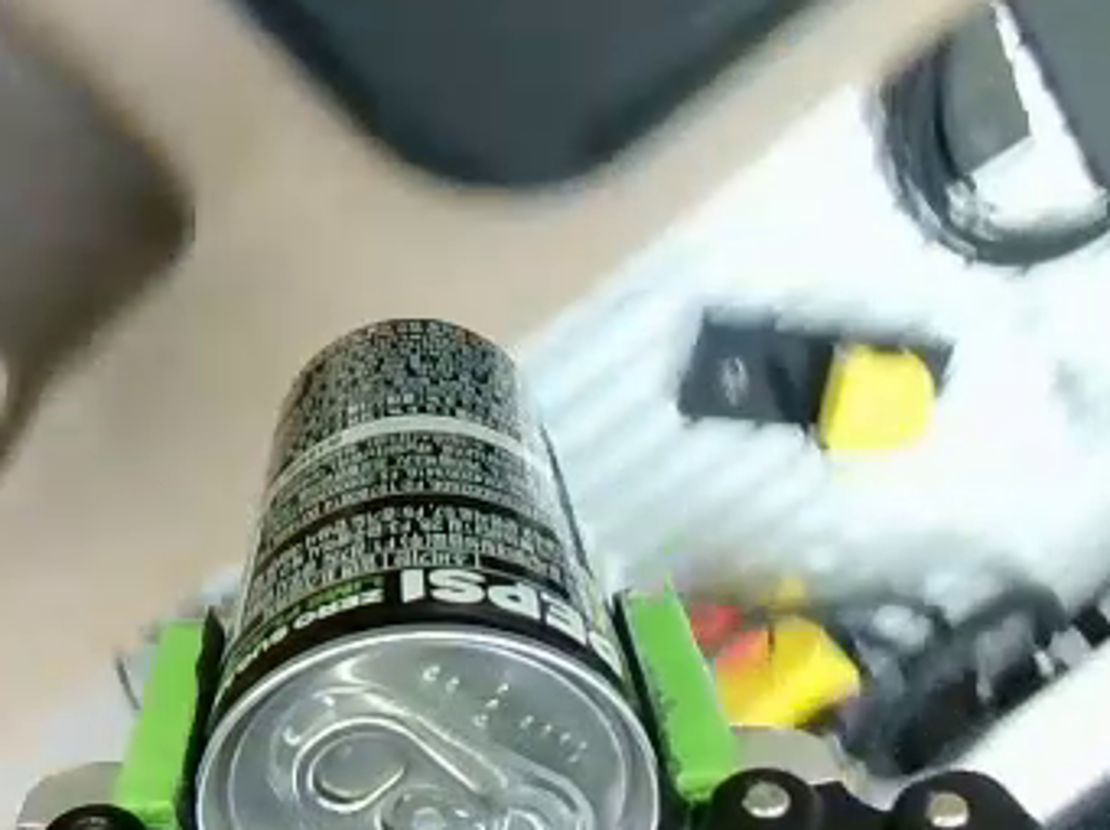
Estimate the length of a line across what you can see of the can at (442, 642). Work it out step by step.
Real size ≈ 4.2 cm
Edge pixels: (226, 642), (616, 642)
Size in pixels = 616 − 226 = 390 px
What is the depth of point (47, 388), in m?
0.371
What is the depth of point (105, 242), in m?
0.370
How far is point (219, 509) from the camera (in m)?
0.429
